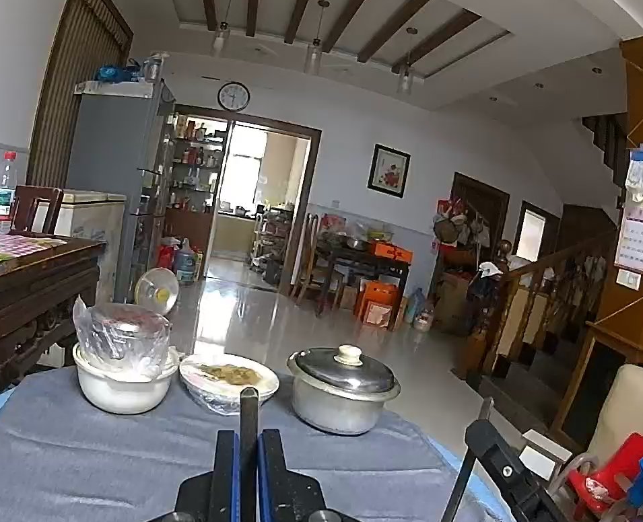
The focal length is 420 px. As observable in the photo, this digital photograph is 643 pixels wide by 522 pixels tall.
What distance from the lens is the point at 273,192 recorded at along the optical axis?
5108 millimetres

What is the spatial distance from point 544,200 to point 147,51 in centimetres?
555.8

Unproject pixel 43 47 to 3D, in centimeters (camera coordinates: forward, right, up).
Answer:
(191.1, -160.4, 145.4)

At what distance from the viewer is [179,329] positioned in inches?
109.88

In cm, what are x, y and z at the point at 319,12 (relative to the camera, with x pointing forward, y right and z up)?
(319.0, 9.2, 221.0)

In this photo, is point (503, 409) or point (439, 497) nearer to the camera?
point (439, 497)

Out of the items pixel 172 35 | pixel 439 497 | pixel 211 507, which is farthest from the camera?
pixel 172 35

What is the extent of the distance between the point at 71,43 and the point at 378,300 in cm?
380.9

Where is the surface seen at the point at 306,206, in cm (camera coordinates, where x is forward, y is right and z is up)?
(493.9, -16.4, 65.7)

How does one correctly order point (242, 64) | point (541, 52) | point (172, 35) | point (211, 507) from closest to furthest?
1. point (211, 507)
2. point (541, 52)
3. point (172, 35)
4. point (242, 64)

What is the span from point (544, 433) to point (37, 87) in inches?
150.40

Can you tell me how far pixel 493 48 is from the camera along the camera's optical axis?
9.635 feet

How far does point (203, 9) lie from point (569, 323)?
14.438 feet

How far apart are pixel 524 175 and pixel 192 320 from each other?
193.57 inches

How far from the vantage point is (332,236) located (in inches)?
177.36

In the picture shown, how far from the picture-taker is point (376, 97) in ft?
16.035

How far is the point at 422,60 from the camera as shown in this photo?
3.759 meters

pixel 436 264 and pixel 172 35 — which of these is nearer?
pixel 172 35

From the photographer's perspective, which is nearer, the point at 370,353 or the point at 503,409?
the point at 503,409

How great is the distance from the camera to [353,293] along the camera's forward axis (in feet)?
15.633

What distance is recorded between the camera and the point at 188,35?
382.3 centimetres

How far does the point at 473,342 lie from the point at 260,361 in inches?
74.27

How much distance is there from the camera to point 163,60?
9.162 feet
